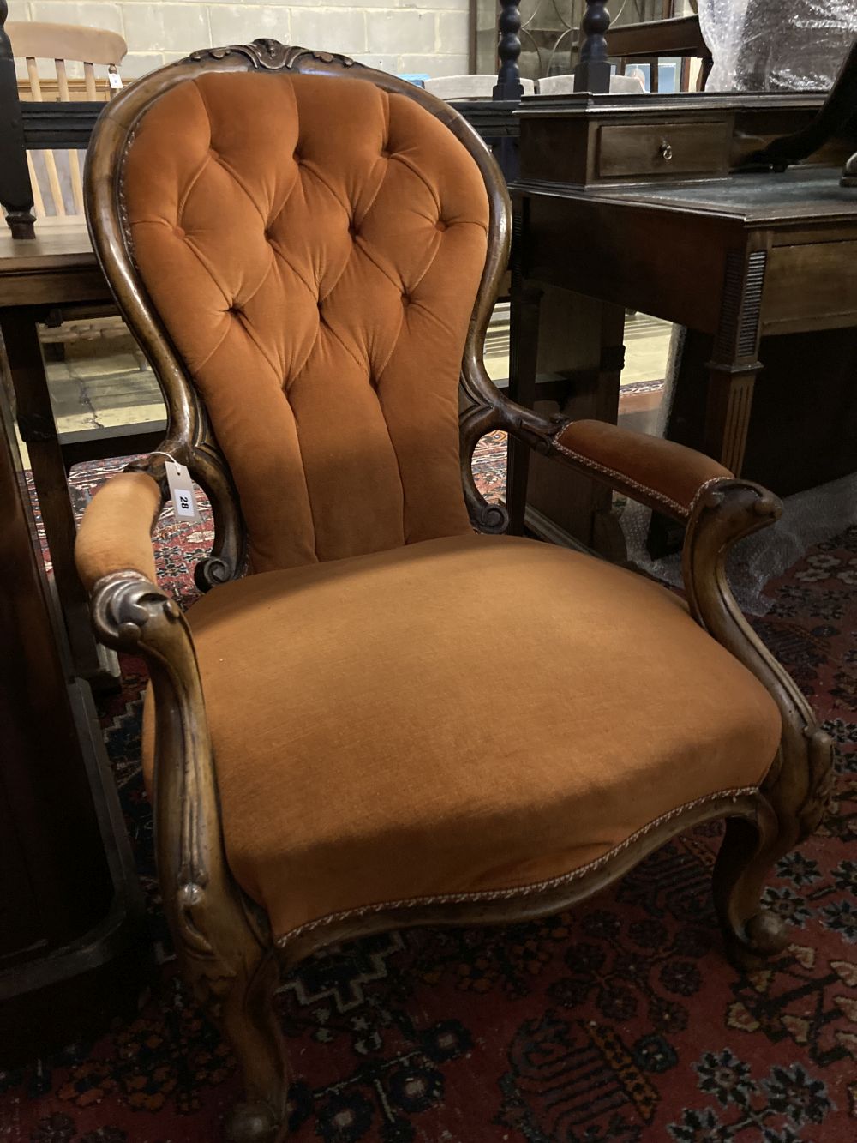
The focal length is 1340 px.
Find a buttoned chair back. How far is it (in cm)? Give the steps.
Pixel: (315, 295)
Opposite edges: (267, 72), (374, 549)
Apparent size = √((374 - 267)² + (549 - 72)²) = 489 px
Real size ≈ 56.8 cm
Depth = focal length · real size / apparent size = 1340 · 56.8 / 489 = 155.6 cm
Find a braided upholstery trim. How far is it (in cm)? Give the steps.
Pixel: (520, 888)
Opposite edges: (280, 947), (757, 792)
Apparent size = √((757 - 280)² + (947 - 792)²) = 502 px
Real size ≈ 44.8 cm
Depth = focal length · real size / apparent size = 1340 · 44.8 / 502 = 119.6 cm
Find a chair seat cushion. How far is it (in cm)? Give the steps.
Pixel: (458, 723)
Opposite edges: (146, 764), (768, 695)
Apparent size = √((768 - 146)² + (764 - 695)²) = 626 px
Real size ≈ 56.6 cm
Depth = focal length · real size / apparent size = 1340 · 56.6 / 626 = 121.2 cm
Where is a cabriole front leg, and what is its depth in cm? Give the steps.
Pixel: (800, 730)
Opposite edges: (728, 484), (776, 950)
Apparent size = √((776 - 728)² + (950 - 484)²) = 468 px
Real size ≈ 46.9 cm
Depth = focal length · real size / apparent size = 1340 · 46.9 / 468 = 134.3 cm
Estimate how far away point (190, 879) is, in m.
1.122
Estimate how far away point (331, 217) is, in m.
1.555
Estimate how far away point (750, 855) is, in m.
1.369
